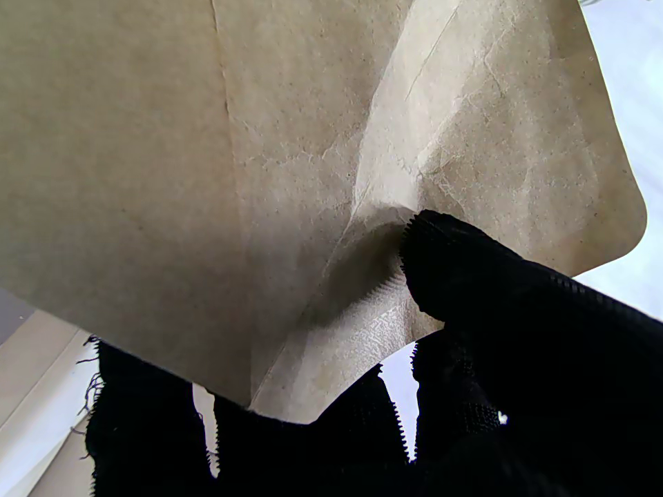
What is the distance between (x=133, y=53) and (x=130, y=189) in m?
0.025

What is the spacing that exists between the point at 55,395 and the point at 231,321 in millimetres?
534

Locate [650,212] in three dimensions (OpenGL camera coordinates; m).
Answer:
(0.506, 0.057, -0.563)

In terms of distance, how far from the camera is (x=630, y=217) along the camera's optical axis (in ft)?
0.493

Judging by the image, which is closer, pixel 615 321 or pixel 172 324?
pixel 615 321

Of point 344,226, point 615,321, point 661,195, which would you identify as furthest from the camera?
point 661,195

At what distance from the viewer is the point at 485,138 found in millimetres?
125

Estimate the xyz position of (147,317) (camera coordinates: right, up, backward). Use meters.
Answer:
(-0.036, -0.014, -0.077)

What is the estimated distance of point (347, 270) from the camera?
0.096 meters

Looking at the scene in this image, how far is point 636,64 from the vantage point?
63.4 centimetres

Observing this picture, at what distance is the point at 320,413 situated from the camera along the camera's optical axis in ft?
0.311

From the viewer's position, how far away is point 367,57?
3.62 inches

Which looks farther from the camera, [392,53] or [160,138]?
[392,53]

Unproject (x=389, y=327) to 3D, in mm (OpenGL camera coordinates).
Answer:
(17, -23, -107)

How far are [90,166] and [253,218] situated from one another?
0.031 meters

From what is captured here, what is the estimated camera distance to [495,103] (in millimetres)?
127

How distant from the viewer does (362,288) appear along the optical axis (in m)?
0.100

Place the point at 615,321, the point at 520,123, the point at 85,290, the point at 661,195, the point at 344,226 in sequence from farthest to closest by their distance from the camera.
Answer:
the point at 661,195 → the point at 520,123 → the point at 344,226 → the point at 85,290 → the point at 615,321

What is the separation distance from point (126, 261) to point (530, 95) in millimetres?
141

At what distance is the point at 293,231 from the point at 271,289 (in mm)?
14

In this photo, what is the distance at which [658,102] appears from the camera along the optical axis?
0.622m

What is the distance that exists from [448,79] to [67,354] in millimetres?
571

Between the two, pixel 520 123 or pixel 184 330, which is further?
pixel 520 123
